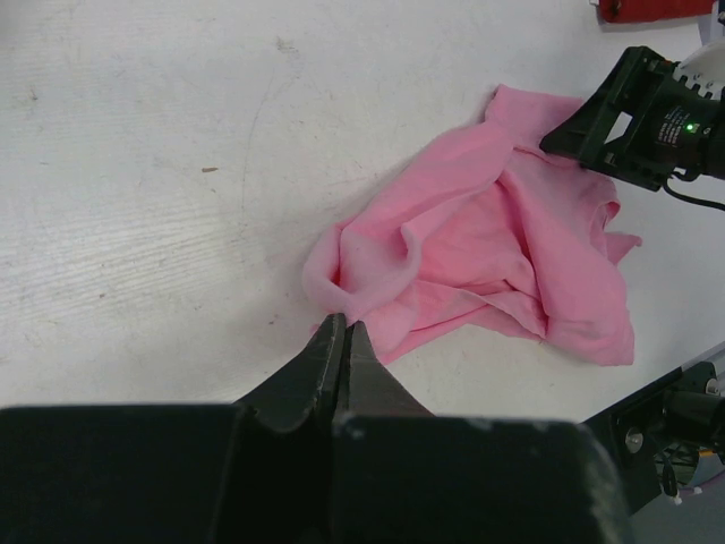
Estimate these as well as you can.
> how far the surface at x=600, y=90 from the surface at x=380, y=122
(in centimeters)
approximately 20.3 cm
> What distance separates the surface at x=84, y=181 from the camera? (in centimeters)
approximately 31.9 cm
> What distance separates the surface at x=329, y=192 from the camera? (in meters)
approximately 0.393 m
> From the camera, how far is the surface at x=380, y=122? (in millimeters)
approximately 416 mm
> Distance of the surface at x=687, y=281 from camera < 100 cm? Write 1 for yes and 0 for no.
1
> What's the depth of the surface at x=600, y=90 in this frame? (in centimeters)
approximately 40.1 cm
